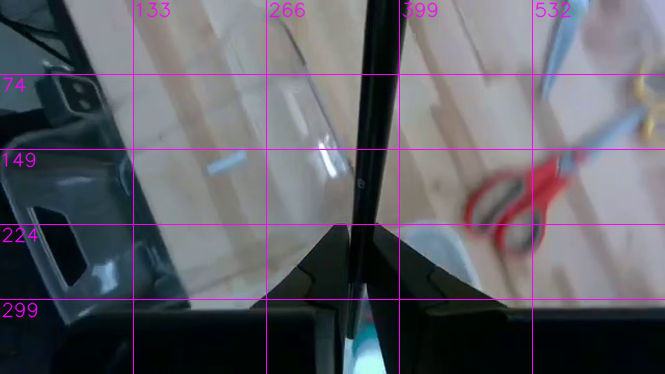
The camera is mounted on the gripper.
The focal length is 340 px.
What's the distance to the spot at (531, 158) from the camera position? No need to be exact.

Approximately 12 inches.

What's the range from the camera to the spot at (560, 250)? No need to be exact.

Approximately 12 inches.

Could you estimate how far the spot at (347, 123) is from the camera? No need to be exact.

Approximately 13 inches.

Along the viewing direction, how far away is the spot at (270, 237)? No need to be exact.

Approximately 14 inches.

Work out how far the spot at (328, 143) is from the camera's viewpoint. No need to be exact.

Approximately 13 inches.

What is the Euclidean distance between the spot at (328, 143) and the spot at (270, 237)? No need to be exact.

Approximately 4 inches.

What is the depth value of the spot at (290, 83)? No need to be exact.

Approximately 13 inches.

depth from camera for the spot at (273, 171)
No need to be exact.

Approximately 13 inches.

